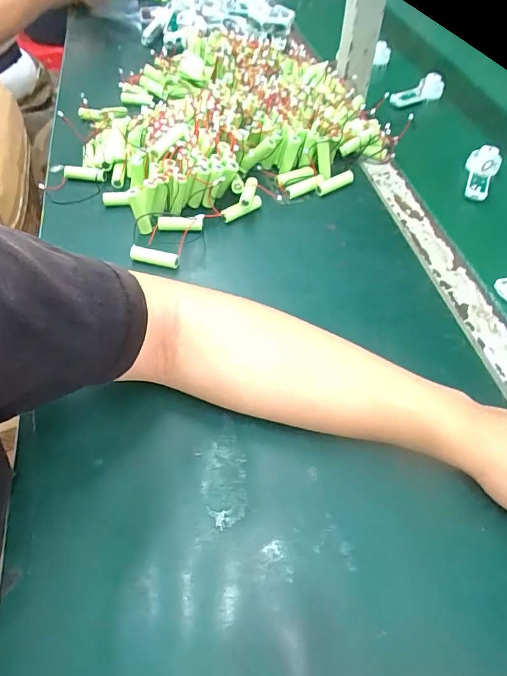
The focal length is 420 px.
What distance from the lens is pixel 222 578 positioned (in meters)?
0.279

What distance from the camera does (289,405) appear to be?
12.25 inches

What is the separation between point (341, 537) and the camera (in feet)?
0.973

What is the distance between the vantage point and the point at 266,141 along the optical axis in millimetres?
501

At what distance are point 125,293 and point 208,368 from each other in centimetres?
8.0

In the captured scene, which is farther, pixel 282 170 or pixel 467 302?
pixel 282 170

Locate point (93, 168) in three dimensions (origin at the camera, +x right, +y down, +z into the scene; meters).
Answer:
(-0.196, -0.209, 0.522)

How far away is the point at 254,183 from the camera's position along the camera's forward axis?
491 millimetres

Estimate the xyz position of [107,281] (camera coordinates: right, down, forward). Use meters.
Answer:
(-0.094, -0.037, 0.274)

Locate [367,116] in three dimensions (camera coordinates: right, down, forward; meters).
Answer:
(0.154, -0.301, 0.576)

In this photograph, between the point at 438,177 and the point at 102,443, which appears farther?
the point at 438,177

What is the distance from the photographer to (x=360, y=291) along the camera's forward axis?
427 mm

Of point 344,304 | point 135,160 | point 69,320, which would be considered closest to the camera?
point 69,320

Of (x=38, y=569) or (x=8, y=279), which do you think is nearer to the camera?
(x=8, y=279)

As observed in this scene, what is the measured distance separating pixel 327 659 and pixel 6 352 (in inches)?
10.22

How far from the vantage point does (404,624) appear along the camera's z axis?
10.67 inches

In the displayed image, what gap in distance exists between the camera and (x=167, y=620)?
26.6 centimetres

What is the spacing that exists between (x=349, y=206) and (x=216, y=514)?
1.239ft

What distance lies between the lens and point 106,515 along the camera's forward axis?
30.5 cm

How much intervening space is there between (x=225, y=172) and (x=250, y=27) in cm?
49.8

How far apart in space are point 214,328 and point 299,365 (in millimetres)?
69

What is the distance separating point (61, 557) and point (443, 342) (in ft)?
1.149

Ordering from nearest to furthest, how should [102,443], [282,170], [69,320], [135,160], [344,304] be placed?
[69,320] → [102,443] → [344,304] → [135,160] → [282,170]
